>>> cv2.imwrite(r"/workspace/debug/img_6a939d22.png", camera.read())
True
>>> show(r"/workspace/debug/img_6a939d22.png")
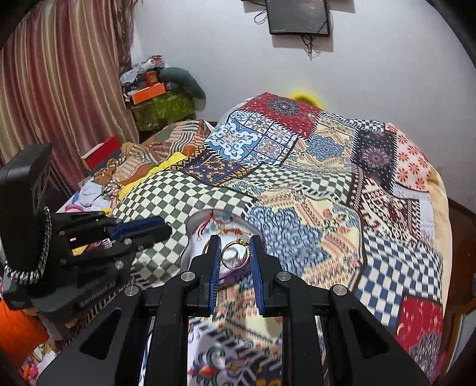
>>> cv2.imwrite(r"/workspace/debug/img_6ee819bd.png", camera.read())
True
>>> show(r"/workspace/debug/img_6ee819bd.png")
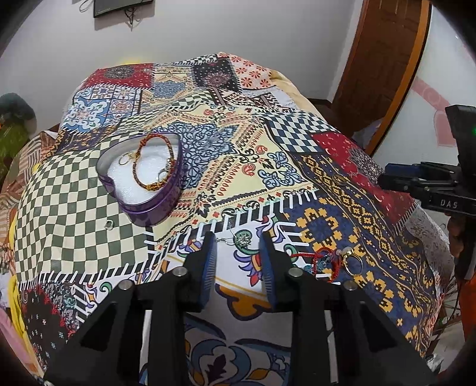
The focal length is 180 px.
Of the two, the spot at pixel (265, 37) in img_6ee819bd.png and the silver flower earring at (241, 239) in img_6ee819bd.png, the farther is the spot at pixel (265, 37) in img_6ee819bd.png.
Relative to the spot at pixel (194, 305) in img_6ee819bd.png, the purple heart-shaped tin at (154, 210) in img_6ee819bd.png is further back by eight centimetres.
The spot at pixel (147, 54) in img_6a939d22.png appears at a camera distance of one hundred forty-one centimetres.
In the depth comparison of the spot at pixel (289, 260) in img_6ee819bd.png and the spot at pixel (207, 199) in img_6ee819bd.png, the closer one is the spot at pixel (289, 260) in img_6ee819bd.png.
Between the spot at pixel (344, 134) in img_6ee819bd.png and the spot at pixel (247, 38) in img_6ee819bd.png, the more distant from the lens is the spot at pixel (344, 134) in img_6ee819bd.png.
